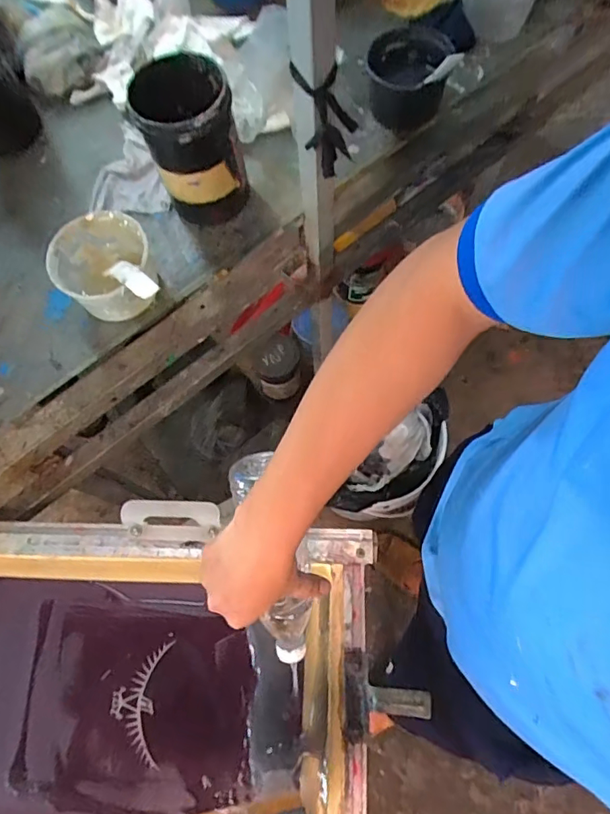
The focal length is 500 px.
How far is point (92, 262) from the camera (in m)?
0.566
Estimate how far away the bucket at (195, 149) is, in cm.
59.5
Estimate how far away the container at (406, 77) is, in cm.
70.3
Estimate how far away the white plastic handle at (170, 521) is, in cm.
60.6
